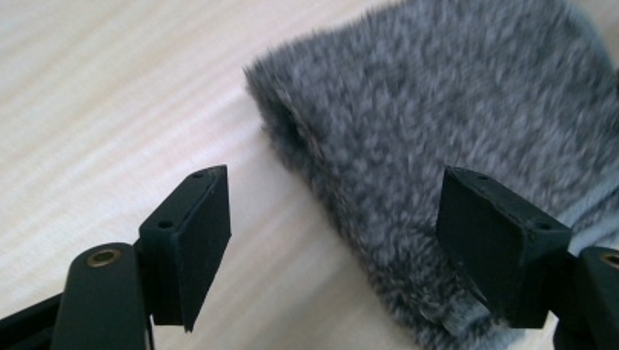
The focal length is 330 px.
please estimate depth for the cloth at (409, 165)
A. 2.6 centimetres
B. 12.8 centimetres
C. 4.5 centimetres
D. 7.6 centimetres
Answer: B. 12.8 centimetres
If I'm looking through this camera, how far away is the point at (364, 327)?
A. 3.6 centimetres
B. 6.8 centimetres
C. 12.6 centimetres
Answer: C. 12.6 centimetres
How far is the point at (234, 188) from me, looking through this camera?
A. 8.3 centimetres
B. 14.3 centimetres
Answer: B. 14.3 centimetres
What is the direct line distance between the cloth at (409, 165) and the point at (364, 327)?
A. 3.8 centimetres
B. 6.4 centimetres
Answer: B. 6.4 centimetres
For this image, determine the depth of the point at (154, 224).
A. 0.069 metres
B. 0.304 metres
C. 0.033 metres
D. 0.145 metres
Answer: A. 0.069 metres
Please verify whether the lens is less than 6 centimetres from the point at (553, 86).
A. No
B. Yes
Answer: A. No
